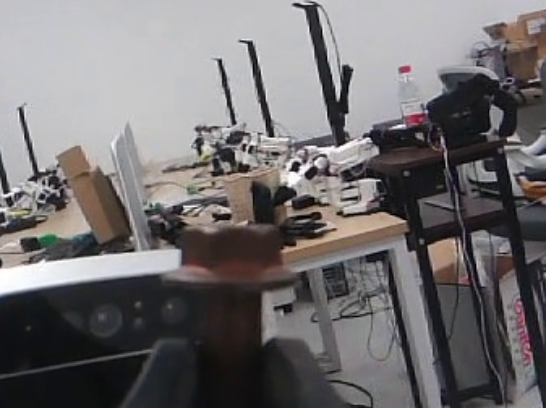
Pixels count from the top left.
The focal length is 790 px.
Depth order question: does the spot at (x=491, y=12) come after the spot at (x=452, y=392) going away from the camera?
yes

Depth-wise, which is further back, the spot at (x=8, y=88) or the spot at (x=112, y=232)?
the spot at (x=8, y=88)

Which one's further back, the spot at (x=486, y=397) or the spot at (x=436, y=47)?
the spot at (x=436, y=47)

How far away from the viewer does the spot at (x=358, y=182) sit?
200cm

